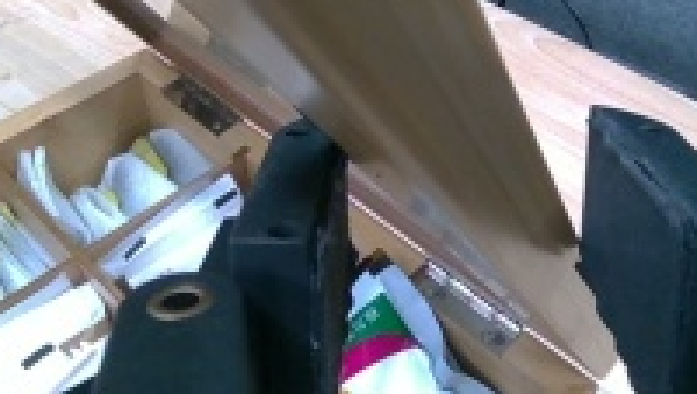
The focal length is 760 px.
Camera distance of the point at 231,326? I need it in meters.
approximately 0.066 m

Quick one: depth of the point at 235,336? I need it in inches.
approximately 2.6 in

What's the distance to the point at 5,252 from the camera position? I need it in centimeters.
approximately 28.4 cm

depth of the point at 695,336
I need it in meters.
approximately 0.073 m

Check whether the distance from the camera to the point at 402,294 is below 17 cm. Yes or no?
no

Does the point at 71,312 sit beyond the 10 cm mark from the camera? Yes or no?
yes

